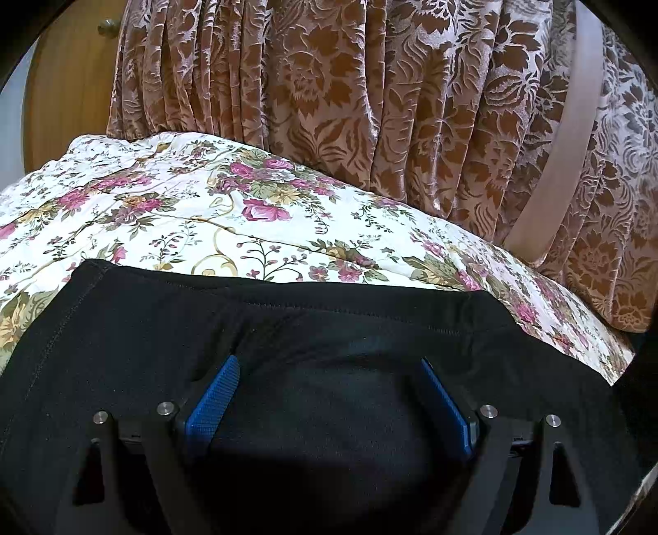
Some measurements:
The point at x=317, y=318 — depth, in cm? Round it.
Its depth is about 15 cm.

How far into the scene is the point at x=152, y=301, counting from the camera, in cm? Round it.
Somewhere near 13 cm.

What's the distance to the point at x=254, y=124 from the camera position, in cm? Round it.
The point at x=254, y=124 sits about 41 cm away.

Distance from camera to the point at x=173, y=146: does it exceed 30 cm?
yes

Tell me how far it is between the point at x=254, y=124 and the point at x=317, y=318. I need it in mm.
Best guess: 447 mm.

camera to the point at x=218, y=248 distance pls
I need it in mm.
197 mm from the camera.

